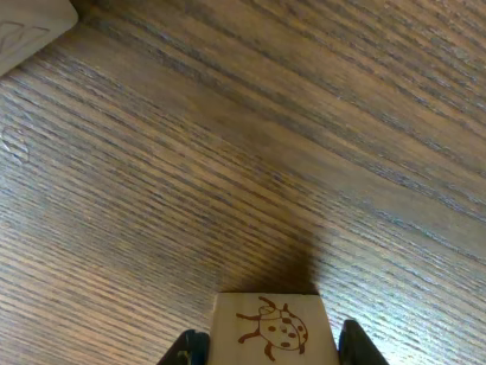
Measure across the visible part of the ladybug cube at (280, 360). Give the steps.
True size ≈ 2.8 cm
Opposite edges: (208, 360), (338, 360)
Size in the image = 338 - 208 = 130 px
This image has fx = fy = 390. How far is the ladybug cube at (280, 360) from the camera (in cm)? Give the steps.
Distance from the camera = focal length · true size / size in the image = 390 · 2.8 / 130 = 8.4 cm
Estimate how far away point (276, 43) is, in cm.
8.5
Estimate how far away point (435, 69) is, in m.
0.089
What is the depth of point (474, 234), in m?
0.104
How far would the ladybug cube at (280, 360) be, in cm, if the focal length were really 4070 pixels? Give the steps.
Distance from the camera = focal length · true size / size in the image = 4070 · 2.8 / 130 = 87.7 cm
